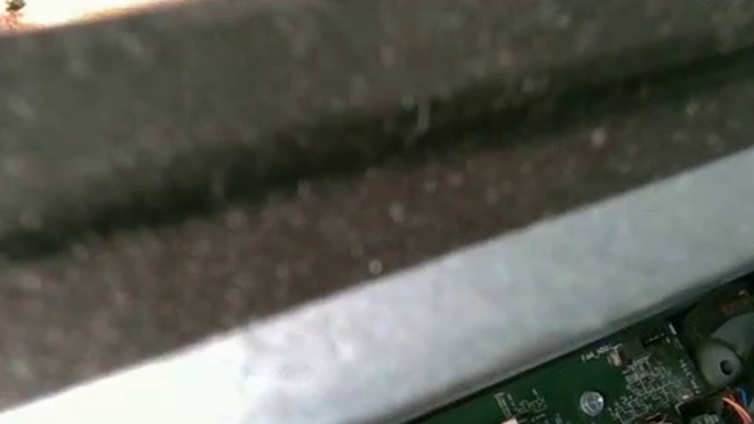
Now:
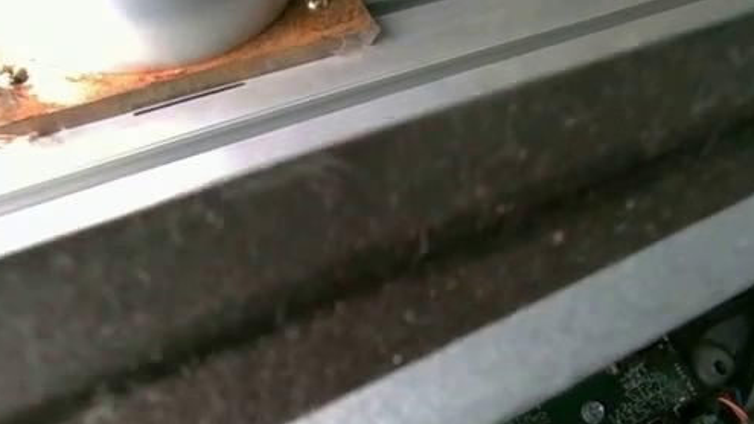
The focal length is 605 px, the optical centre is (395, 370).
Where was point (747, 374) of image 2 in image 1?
[752, 377]
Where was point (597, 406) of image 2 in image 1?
[597, 397]
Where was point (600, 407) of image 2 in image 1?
[600, 399]
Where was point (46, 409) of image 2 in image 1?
out of view
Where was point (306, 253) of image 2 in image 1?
[263, 111]
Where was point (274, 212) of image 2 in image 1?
[224, 52]
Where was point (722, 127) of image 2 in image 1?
out of view
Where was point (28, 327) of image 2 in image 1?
out of view
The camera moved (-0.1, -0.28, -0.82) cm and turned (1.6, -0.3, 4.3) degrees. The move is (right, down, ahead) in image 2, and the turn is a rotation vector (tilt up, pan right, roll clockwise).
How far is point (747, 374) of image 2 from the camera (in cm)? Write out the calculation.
In image 1: (752, 377)
Lens distortion: small
With the camera's turn undone = (752, 377) rotated by (-1.6, 0.3, -4.3) degrees = (756, 367)
Parallax in x = 756 - 747 = 9 px, too small to triangulate
Estimated depth ≈ 23.4 cm
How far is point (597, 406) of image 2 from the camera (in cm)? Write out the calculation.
In image 1: (597, 397)
Lens distortion: small
With the camera's turn undone = (597, 397) rotated by (-1.6, 0.3, -4.3) degrees = (603, 399)
Parallax in y = 399 - 406 = -7 px, too small to triangulate
Estimated depth ≈ 20.3 cm
